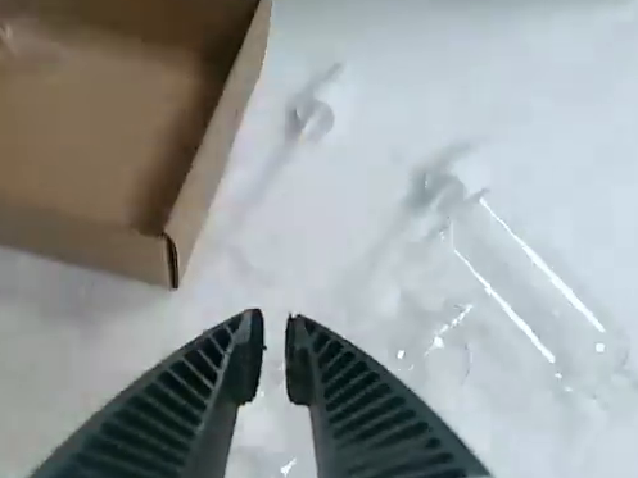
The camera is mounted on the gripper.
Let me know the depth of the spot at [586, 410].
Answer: Maybe 27.0 centimetres.
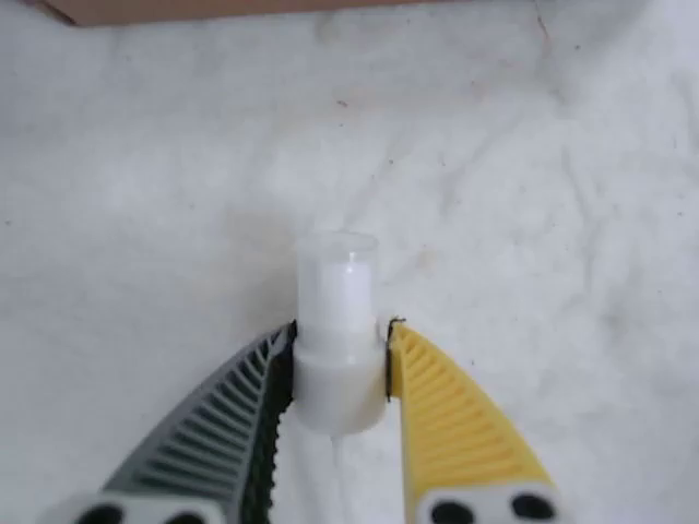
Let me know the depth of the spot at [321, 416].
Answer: Maybe 12.7 centimetres.
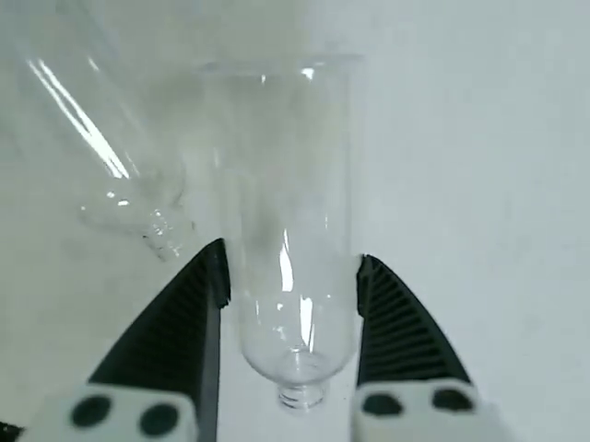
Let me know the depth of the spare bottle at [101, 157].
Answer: Maybe 16.5 centimetres.
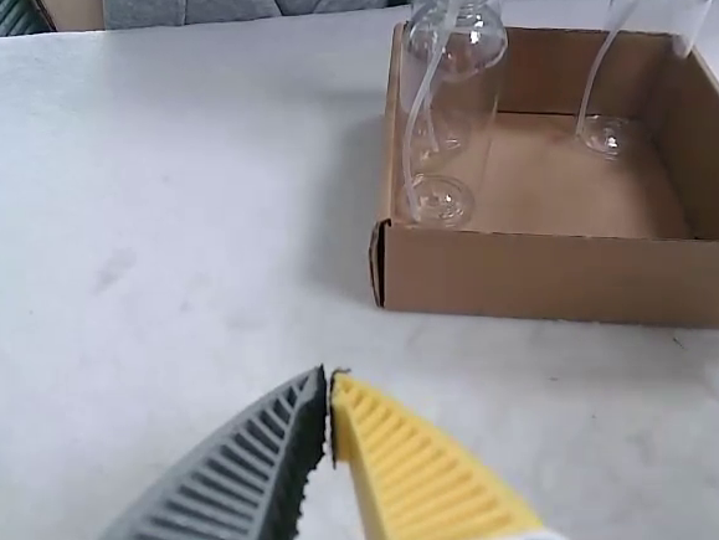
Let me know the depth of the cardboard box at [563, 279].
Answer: Maybe 24.4 centimetres.
